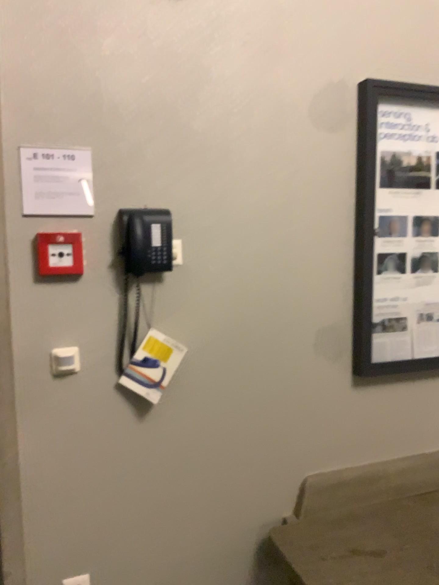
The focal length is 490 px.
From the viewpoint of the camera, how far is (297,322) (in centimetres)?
189

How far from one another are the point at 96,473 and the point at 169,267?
744 mm

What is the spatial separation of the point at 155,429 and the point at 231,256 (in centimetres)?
67

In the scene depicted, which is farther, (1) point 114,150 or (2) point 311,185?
(2) point 311,185

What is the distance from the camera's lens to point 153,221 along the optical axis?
1609mm

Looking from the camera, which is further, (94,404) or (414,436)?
(414,436)

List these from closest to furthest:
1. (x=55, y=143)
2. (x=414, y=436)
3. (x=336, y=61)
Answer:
(x=55, y=143)
(x=336, y=61)
(x=414, y=436)

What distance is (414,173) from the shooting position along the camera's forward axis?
1990 mm

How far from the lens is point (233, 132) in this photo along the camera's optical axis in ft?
5.73

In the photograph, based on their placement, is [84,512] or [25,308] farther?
[84,512]

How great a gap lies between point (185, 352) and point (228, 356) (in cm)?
17

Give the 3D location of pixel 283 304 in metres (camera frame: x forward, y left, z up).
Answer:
(1.87, -0.25, -0.07)

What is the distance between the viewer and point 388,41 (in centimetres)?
192

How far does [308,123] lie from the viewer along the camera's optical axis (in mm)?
1836

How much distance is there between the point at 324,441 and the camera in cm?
198

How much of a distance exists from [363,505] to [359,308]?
0.79 meters

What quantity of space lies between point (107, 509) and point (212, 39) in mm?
1661

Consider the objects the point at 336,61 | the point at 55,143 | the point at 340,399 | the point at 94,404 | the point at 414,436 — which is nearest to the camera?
the point at 55,143

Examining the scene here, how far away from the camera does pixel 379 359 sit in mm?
2025

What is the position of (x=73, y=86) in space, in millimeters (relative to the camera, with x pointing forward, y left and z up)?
(1555, 460, 630)

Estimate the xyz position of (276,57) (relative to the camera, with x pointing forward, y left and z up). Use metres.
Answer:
(1.77, -0.21, 0.83)

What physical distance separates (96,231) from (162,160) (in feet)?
1.08

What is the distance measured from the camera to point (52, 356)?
5.22ft
